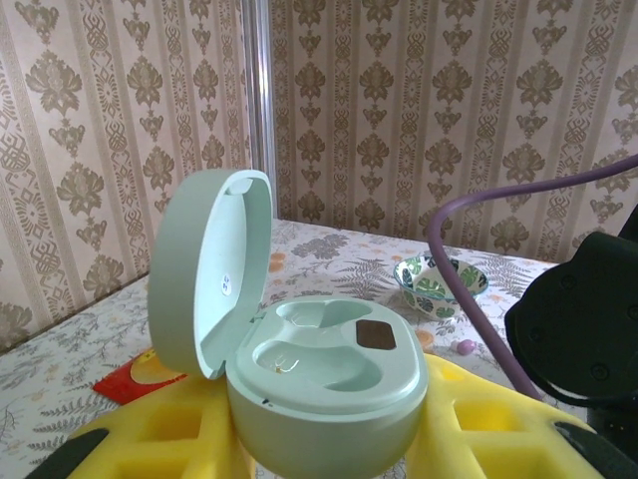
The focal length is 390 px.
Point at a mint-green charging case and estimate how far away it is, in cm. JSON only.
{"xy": [326, 371], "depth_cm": 7.2}
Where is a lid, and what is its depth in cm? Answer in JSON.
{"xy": [215, 256], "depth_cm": 8.8}
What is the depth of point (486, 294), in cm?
57.8
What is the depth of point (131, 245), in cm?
61.8
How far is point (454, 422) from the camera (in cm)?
6.2
